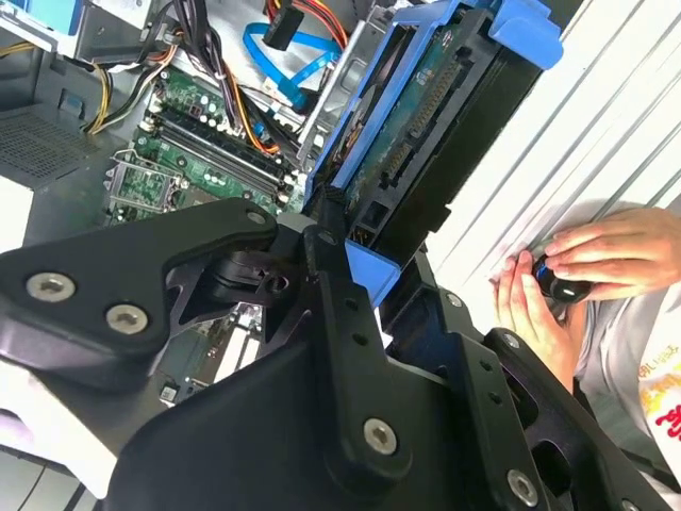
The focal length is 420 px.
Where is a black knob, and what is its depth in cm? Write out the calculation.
Pixel: (566, 292)
Endpoints: (533, 268), (584, 298)
Apparent span = sqrt((584 - 533)**2 + (298 - 268)**2) = 59 px
Real span ~ 6.1 cm
Distance = focal length * real span / apparent span = 420 * 6.1 / 59 = 43.4 cm
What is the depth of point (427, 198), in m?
0.122
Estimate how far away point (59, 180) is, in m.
0.336
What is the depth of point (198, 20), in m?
0.295
